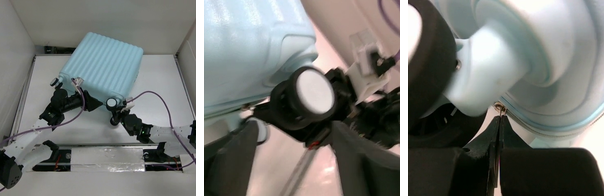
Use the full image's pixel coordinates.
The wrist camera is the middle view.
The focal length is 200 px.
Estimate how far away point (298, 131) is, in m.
0.270
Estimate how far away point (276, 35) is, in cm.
18.2
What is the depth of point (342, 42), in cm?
75.8
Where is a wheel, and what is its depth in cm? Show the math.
Location: (314, 91)
Endpoints: (298, 69), (324, 120)
Size in the image = √((324 − 298)² + (120 − 69)²) = 57 px
Actual size ≈ 5.4 cm
Distance = focal length × actual size ÷ size in the image = 200 × 5.4 ÷ 57 = 18.9 cm
